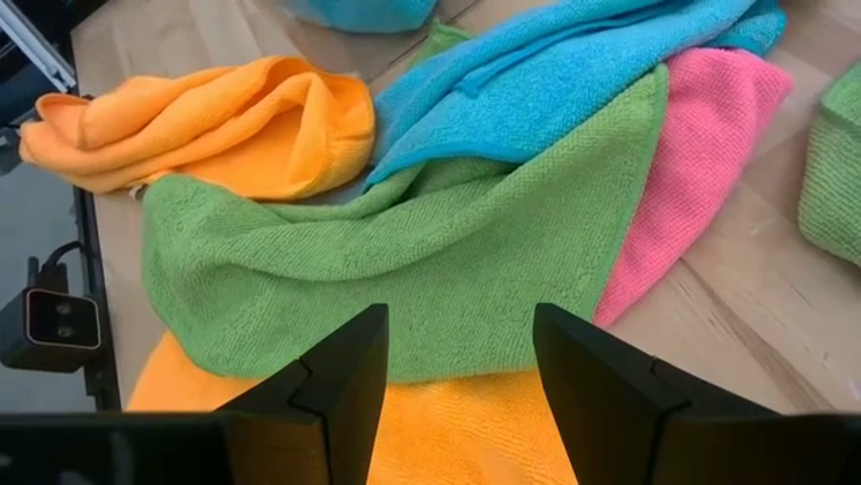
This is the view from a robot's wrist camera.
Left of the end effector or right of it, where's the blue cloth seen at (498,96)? Right.
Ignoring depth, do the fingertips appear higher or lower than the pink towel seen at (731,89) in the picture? Lower.
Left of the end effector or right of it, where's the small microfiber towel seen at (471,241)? Right.
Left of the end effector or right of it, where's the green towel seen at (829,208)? Right.
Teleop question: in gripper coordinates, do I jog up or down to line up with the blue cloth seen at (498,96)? Up.
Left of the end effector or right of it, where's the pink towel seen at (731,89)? Right.
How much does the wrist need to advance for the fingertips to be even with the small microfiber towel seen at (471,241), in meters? Approx. 0.104 m.
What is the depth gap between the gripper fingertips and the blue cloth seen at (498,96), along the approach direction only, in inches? Approx. 4.9 in.
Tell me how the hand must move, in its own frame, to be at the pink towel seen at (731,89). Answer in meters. Right by 0.123 m / up by 0.053 m / forward by 0.106 m.
